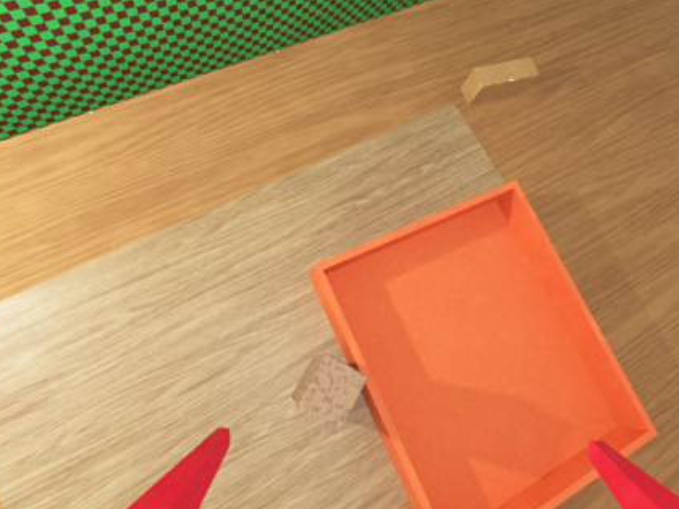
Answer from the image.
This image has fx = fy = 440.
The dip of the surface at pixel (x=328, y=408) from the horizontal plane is 0°.
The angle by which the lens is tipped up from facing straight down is 16°.
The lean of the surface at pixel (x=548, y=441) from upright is 90°.
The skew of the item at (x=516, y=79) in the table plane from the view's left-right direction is 19°.
